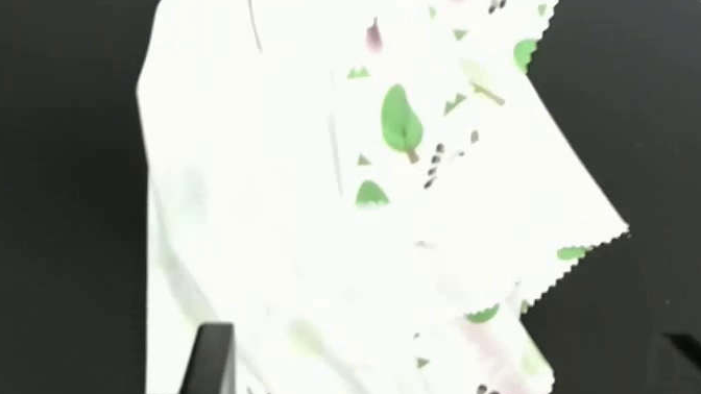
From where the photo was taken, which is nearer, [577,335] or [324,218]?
[324,218]

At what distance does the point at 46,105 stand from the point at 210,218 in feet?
0.197

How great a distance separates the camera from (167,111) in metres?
0.232

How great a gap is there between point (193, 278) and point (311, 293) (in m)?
0.040

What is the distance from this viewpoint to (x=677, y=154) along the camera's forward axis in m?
0.248

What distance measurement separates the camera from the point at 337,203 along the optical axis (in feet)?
0.806

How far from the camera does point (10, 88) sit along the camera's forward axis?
0.749ft

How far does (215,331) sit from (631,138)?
0.513 ft

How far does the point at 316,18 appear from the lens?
22.7 centimetres

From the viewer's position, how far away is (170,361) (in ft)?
0.856

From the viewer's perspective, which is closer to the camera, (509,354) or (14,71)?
(14,71)

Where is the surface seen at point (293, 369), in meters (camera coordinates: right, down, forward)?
(-0.020, 0.061, 0.265)

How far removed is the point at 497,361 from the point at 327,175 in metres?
0.091

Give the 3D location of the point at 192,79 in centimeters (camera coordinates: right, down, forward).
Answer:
(-4.7, -3.5, 23.0)

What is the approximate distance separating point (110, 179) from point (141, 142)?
0.054 feet

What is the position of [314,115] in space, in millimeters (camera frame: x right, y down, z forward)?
(-11, -25, 236)

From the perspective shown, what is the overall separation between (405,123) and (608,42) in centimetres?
6.3

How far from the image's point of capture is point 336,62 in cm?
23.1

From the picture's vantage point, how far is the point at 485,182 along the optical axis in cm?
24.6

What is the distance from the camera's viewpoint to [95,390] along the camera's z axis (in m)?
0.264

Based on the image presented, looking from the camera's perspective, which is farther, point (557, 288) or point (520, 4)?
point (557, 288)
